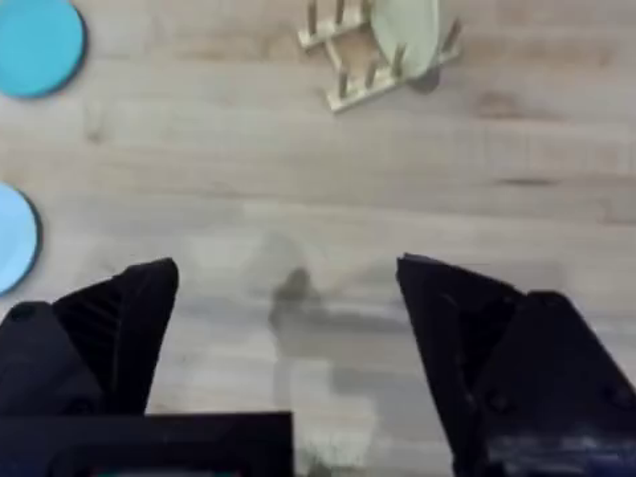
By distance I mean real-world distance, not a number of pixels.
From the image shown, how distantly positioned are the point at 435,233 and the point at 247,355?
201mm

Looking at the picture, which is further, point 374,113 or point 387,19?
point 374,113

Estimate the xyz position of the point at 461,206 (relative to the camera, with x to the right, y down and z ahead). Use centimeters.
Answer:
(12.8, -2.9, 44.3)

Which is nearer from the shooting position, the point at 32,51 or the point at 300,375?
the point at 300,375

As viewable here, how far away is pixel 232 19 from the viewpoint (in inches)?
18.41

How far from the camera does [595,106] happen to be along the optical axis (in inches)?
17.70

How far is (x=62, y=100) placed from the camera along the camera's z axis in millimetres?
464

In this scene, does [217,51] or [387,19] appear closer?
[387,19]

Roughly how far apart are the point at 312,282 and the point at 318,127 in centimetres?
14.5

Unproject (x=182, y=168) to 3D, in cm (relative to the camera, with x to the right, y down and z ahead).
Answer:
(-13.0, -6.6, 45.3)

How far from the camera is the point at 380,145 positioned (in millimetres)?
451

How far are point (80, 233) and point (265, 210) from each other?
180mm

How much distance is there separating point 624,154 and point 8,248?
1.875ft

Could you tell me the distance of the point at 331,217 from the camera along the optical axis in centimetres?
44.5

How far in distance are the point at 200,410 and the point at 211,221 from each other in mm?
171

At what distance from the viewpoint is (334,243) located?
443 mm

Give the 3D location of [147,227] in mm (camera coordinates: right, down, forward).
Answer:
(-161, -11, 449)

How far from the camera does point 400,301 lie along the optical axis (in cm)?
43.6

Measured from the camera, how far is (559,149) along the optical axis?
446 millimetres

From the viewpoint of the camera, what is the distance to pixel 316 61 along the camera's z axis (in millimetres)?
461

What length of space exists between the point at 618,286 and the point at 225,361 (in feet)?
1.136
